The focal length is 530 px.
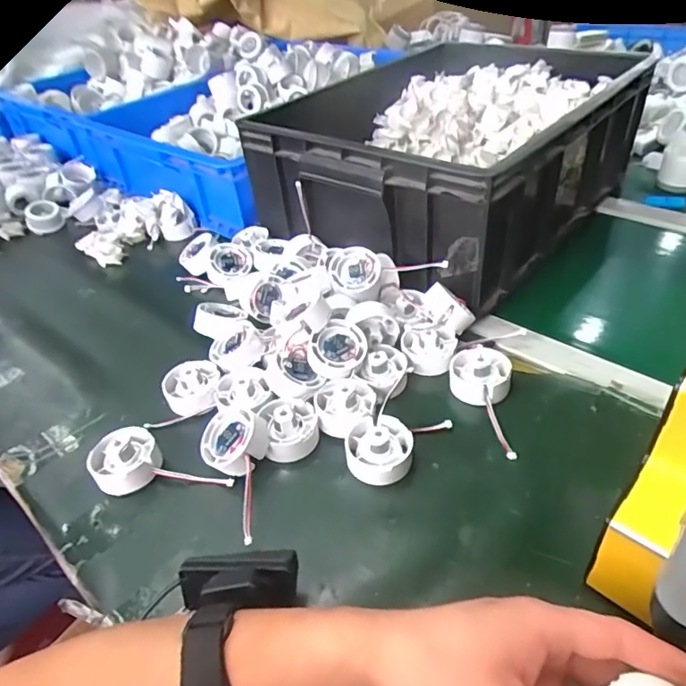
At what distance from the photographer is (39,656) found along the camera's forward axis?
0.295 m

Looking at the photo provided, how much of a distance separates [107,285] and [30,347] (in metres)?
0.129

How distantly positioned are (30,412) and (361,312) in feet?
1.157

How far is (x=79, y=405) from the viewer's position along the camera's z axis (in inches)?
21.28

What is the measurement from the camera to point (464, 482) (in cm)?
41.7

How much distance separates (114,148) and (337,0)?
756 millimetres

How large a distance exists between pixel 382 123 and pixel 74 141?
22.75 inches

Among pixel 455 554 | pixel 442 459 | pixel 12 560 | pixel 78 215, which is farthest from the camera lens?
pixel 78 215

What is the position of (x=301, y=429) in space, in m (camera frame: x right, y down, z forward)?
(-0.036, 0.075, 0.459)

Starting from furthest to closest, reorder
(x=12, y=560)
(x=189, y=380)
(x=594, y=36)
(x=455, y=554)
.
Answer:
(x=594, y=36) → (x=12, y=560) → (x=189, y=380) → (x=455, y=554)

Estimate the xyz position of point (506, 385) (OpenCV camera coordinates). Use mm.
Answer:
(147, 38, 477)

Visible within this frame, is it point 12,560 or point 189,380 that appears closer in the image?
point 189,380

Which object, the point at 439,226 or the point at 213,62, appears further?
the point at 213,62

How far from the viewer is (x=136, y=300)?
2.723 feet

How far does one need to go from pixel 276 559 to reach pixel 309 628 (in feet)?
0.217

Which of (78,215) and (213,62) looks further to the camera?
(213,62)

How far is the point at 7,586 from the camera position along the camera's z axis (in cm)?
78.0

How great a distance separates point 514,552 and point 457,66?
0.753 metres

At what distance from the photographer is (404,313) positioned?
56.1cm

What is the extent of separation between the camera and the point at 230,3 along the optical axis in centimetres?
117.9

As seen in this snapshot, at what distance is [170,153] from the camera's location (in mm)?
738

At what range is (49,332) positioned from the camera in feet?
2.383

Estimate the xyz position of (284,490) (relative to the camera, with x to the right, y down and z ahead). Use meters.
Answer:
(-0.047, 0.120, 0.429)
